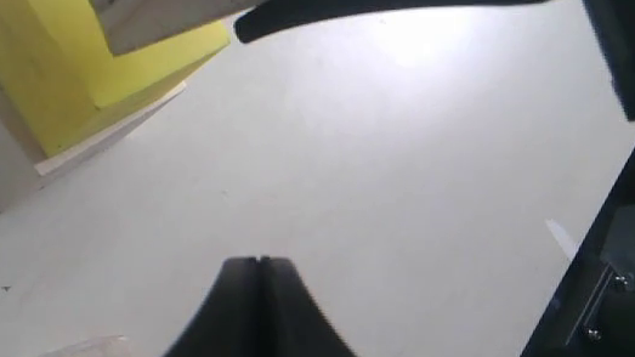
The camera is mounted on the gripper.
The forward offset of the yellow cube near (55, 49) from the gripper's fingertips along the gripper's axis is 8.1 centimeters.
For the fingers to line up with the yellow cube near (55, 49), the hand should shift 6.3 centimeters left.
The tool-frame vertical offset from the gripper line to the yellow cube near (55, 49) comes out to 3.4 centimeters up.
